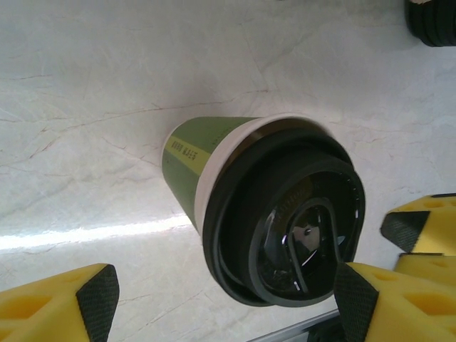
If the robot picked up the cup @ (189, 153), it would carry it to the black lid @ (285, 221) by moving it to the right in the frame.
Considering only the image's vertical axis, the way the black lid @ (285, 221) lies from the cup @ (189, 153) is down.
